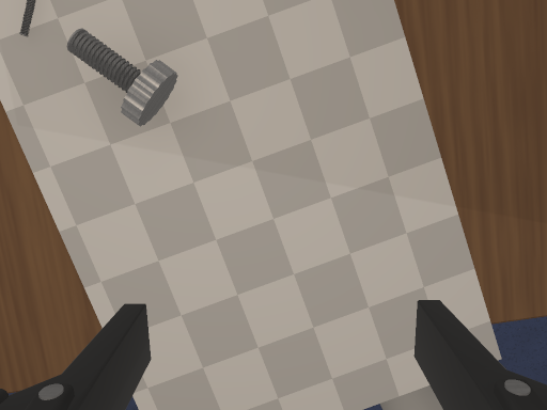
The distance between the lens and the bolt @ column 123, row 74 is 0.247 m.
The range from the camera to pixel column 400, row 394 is 0.311 m.
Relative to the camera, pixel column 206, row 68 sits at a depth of 0.274 m.
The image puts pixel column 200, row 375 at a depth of 0.301 m.
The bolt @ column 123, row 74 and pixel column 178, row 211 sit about 0.091 m from each other.
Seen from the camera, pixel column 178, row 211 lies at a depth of 0.285 m.
